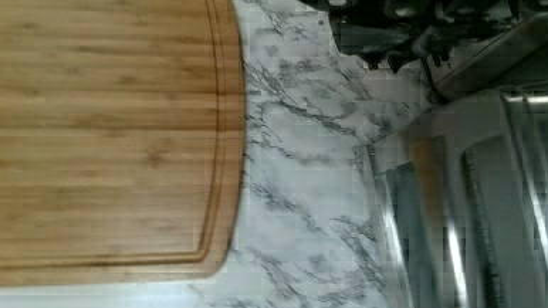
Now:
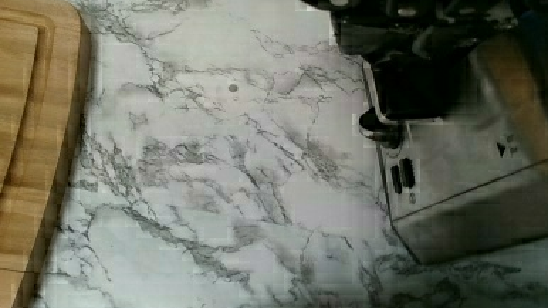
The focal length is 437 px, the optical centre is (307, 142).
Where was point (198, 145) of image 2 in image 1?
[309, 60]
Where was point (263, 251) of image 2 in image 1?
[360, 116]
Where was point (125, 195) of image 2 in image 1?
[277, 94]
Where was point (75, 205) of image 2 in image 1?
[251, 104]
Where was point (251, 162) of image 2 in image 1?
[342, 66]
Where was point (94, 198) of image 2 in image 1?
[260, 98]
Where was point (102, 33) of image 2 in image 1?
out of view
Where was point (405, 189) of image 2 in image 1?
[441, 64]
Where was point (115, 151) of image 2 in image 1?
[264, 70]
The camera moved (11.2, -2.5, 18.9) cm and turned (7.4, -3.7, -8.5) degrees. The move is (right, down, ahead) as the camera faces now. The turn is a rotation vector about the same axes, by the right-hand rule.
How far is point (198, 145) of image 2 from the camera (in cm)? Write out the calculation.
In image 1: (309, 60)
Lens distortion: small
Without the rotation = (309, 60) rotated by (-7.4, 3.7, 8.5) degrees = (345, 120)
Disparity in x = 345 - 198 = 147 px
Pixels from centre = 345 - 307 = 38 px
Depth = (focal length · move right - pixels from centre · move ahead) / disparity = (437 · 11.2 - 38 · 18.9) / 147 = (4894.4 - 718.2) / 147 = 4176.2 / 147 = 28.4 cm
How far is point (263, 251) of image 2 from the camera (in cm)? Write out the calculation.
In image 1: (360, 116)
Lens distortion: small
Without the rotation = (360, 116) rotated by (-7.4, 3.7, 8.5) degrees = (388, 183)
Disparity in x = 388 - 263 = 125 px
Pixels from centre = 388 - 307 = 81 px
Depth = (focal length · move right - pixels from centre · move ahead) / disparity = (437 · 11.2 - 81 · 18.9) / 125 = (4894.4 - 1530.9) / 125 = 3363.5 / 125 = 26.9 cm
